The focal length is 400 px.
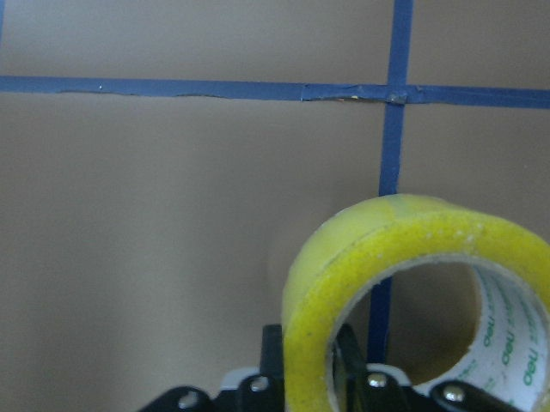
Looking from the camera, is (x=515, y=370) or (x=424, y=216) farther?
(x=515, y=370)

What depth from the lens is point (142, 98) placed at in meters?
0.228

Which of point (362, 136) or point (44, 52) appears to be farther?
point (44, 52)

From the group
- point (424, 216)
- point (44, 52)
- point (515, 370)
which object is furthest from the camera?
point (44, 52)

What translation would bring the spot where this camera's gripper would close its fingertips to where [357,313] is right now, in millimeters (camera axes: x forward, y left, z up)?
(48, -30, 2)

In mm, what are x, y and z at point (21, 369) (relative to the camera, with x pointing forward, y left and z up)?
(230, 147, -94)

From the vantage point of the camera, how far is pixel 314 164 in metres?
0.215

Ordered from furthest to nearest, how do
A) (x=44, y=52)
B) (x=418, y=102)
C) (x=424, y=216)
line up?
(x=44, y=52)
(x=418, y=102)
(x=424, y=216)

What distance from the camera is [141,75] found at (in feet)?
0.751

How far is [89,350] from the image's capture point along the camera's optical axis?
0.226 m

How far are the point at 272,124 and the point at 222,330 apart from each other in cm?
11.6

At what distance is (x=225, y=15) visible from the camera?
0.738ft

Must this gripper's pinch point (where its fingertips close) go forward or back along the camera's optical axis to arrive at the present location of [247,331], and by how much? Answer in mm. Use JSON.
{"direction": "forward", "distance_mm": 55}

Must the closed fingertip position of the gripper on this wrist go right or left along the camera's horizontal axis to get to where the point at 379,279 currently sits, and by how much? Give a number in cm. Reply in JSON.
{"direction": "right", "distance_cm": 2.3}

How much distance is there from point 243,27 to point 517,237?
0.571 feet

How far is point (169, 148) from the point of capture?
0.225 meters

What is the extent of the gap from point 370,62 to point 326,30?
30mm

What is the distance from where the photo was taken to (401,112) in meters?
0.211

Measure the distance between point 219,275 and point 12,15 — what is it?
0.202 m

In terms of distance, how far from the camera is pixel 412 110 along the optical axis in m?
0.211

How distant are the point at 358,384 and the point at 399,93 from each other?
153 millimetres

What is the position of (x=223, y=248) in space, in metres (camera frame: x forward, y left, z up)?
(0.219, 0.029, -0.023)

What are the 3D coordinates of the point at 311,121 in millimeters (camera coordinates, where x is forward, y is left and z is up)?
(217, -19, 47)

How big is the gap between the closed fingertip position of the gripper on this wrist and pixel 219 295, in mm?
73

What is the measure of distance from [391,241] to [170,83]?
0.159m

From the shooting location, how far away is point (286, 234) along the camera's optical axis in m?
0.215

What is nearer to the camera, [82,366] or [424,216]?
[424,216]
